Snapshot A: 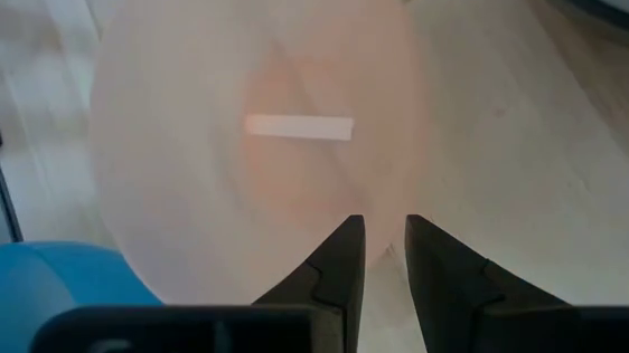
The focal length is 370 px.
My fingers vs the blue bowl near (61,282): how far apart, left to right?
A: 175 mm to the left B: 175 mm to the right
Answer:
A
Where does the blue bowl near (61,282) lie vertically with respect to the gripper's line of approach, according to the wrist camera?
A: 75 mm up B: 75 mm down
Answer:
B
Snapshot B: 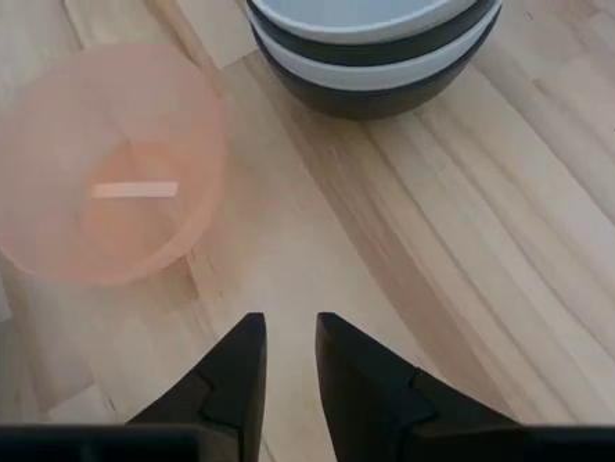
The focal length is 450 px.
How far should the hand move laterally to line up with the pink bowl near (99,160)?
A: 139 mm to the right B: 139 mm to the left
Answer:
B
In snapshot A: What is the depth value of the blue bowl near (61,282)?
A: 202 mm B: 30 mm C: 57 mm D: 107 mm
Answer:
A
